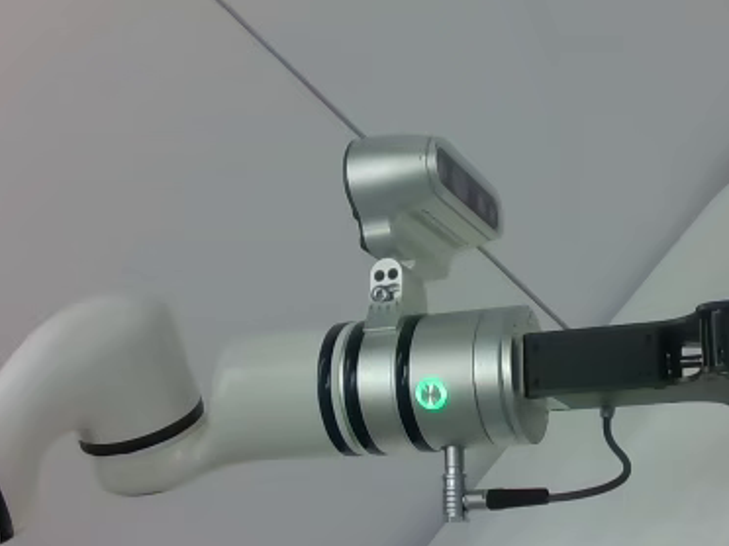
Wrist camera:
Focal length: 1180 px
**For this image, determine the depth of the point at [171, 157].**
It's roughly 889 millimetres from the lens.

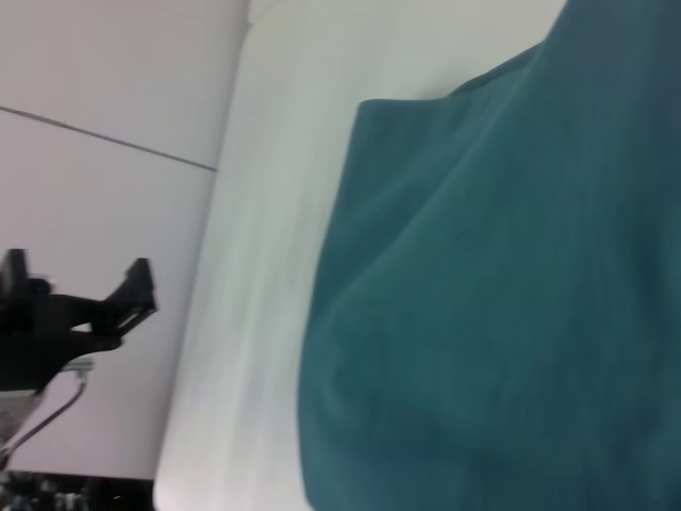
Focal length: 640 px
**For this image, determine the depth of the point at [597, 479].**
It's roughly 210 millimetres from the lens.

